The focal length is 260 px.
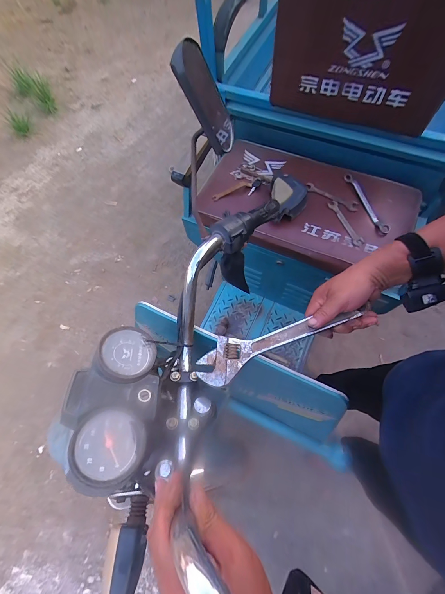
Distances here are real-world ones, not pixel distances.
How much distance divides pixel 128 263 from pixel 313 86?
1141 mm

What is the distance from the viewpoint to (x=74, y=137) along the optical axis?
180.6cm

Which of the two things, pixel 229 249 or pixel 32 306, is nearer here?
pixel 229 249

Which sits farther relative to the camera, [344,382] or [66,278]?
[66,278]

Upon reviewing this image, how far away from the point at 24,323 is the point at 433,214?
1.824 meters

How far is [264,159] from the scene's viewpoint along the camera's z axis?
0.806 metres

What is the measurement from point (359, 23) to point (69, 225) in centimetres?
159.7

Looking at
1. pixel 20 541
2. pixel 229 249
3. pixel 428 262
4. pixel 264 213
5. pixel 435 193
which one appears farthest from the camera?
pixel 20 541

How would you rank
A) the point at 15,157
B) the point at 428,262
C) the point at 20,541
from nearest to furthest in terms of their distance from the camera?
the point at 428,262 < the point at 20,541 < the point at 15,157

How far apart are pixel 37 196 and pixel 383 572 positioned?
8.184ft

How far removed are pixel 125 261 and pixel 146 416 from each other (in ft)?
3.986

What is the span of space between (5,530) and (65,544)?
0.263 metres

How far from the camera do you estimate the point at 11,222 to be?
1597 mm

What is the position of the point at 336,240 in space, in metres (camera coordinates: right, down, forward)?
(0.305, -0.152, 0.693)

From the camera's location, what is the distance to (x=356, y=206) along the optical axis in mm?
715

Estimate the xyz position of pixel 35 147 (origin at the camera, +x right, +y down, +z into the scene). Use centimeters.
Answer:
(-130.7, -104.4, 180.5)

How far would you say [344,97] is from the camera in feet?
2.067

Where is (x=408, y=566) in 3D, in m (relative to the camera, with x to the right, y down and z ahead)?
(0.643, 0.928, 0.890)

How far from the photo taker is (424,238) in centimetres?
35.2

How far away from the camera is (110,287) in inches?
54.40

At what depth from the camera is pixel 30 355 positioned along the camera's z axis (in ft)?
4.268

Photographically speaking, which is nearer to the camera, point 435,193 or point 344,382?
point 435,193

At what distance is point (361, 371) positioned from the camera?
0.815m
